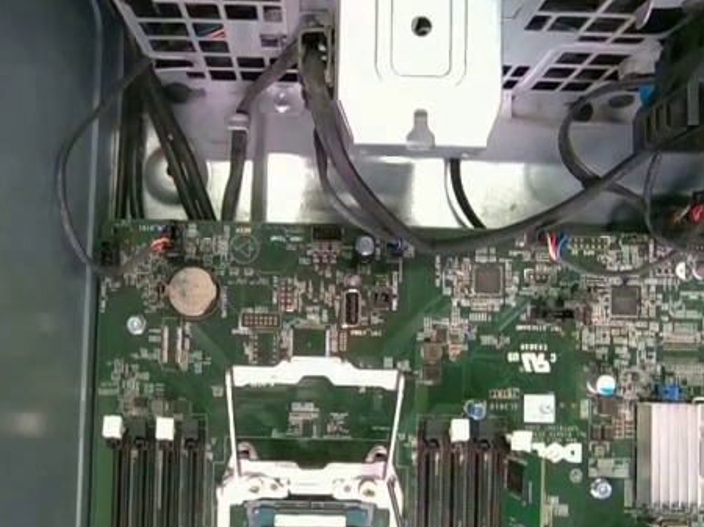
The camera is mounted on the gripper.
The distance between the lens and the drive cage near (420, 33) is 19.2 centimeters.
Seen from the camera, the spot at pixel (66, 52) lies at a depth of 22.4 centimeters.
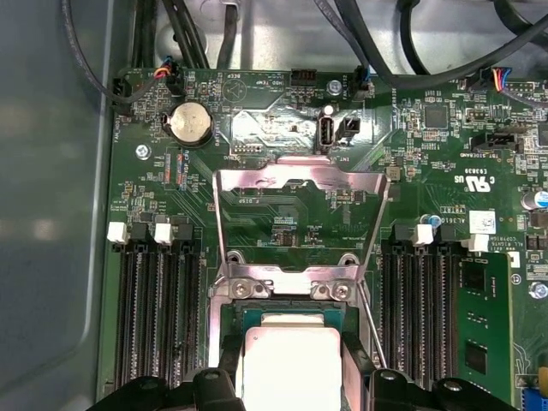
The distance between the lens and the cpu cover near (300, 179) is 16.7 centimeters.
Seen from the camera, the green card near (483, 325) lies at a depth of 14.1 centimeters.
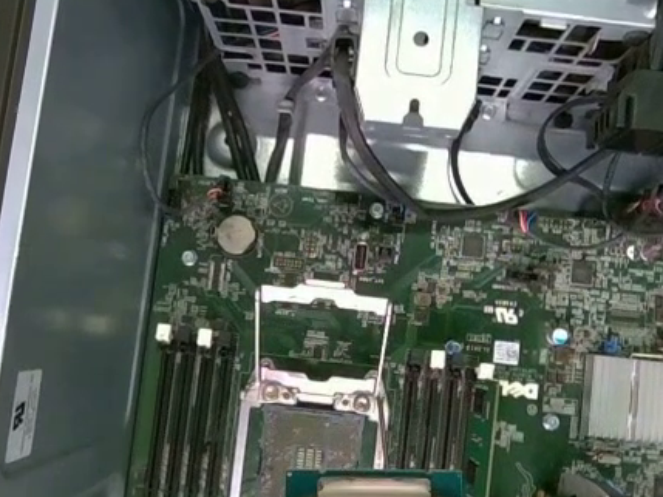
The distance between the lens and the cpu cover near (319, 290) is 26.7 centimeters.
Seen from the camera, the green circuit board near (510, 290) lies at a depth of 31.6 centimeters.
